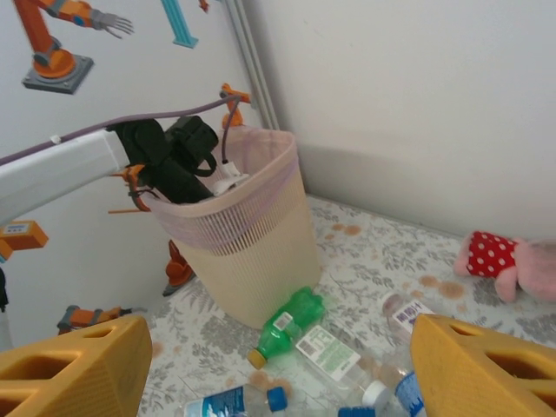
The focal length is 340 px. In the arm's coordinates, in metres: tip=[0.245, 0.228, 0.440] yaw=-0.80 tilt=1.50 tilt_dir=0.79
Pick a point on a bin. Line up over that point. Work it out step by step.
Bin: at (252, 252)
Spot straight below the gripper: below the picture
Error right in the picture ≈ -0.109 m
Error up in the picture ≈ 0.364 m
Picture right, in the arm's axes = (cos(yaw), sin(yaw)) = (cos(-0.80), sin(-0.80)) = (0.697, -0.717)
Picture up, in the arm's axes = (-sin(yaw), cos(yaw)) = (0.717, 0.697)
Move = error right × picture right + error up × picture up = -0.109 × (0.697, -0.717) + 0.364 × (0.717, 0.697) = (0.185, 0.332) m
Goal = tip + move = (0.245, 0.228) + (0.185, 0.332) = (0.430, 0.560) m
Distance to move = √(0.185² + 0.332²) = 0.380 m
Lined up to begin with (within 0.02 m)? 0.380 ≥ 0.02, so no
